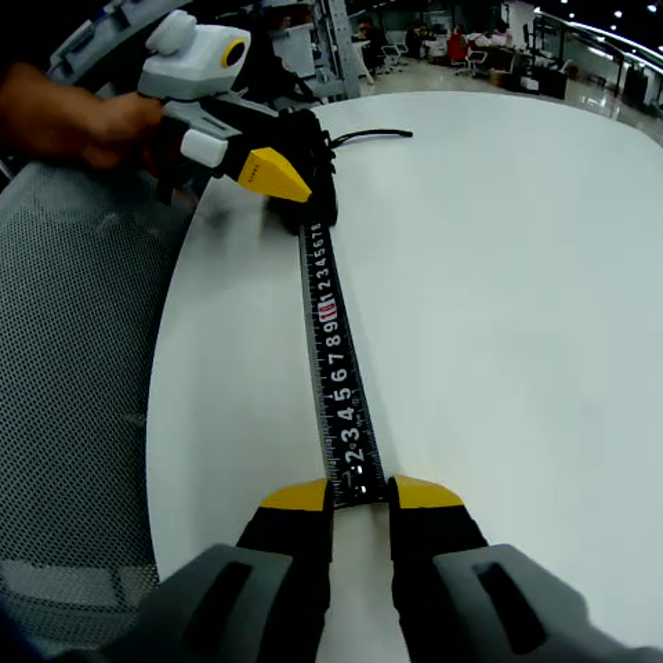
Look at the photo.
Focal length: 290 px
Operator: How much jaw opening does the tape measure require?
A. 5.0 cm
B. 2.3 cm
Robot: B
